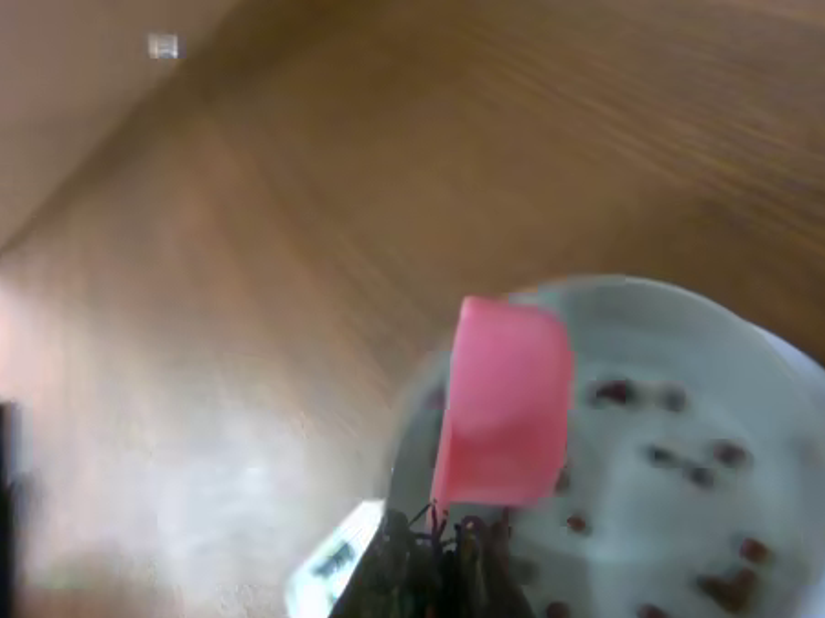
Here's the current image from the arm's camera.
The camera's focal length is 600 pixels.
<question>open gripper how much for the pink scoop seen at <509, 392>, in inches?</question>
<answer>0.9 inches.</answer>
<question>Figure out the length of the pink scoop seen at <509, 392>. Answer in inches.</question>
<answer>1.4 inches.</answer>
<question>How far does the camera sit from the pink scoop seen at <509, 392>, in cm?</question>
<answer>10.4 centimetres.</answer>
